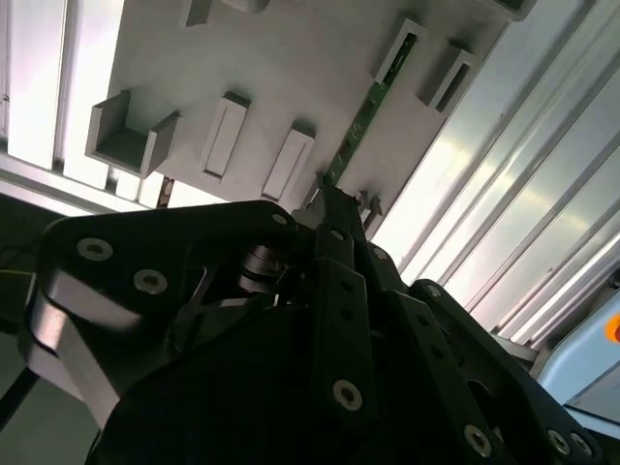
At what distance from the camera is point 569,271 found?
12.67 inches

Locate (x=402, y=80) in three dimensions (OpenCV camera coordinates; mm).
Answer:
(59, -94, 240)

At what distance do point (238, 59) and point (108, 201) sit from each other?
0.155 meters

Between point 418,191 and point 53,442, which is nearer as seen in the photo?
point 418,191

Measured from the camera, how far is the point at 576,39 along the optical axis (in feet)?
0.763

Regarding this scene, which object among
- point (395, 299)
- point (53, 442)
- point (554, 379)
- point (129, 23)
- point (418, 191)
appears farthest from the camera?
point (53, 442)

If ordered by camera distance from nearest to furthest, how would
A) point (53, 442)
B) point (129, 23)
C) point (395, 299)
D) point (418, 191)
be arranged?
1. point (395, 299)
2. point (129, 23)
3. point (418, 191)
4. point (53, 442)

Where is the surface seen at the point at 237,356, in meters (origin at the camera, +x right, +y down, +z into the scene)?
(-0.013, 0.024, 0.072)

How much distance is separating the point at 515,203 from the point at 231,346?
280 mm

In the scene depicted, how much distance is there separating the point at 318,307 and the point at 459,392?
3.3 cm

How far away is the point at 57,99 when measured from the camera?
258 mm

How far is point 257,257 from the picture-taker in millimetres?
111

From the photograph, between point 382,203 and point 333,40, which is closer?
point 333,40

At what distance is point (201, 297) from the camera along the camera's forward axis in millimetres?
100

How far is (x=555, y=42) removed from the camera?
233 mm

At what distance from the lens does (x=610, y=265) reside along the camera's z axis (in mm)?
318

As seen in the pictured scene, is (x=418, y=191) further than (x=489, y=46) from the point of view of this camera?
Yes

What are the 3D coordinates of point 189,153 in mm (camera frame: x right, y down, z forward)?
(-83, -53, 268)

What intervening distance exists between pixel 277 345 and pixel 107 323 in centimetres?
3.2

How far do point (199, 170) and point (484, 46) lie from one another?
7.78 inches

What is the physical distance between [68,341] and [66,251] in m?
0.018

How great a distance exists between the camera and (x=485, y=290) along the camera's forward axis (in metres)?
0.336

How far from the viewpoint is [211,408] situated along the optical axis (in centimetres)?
6.1
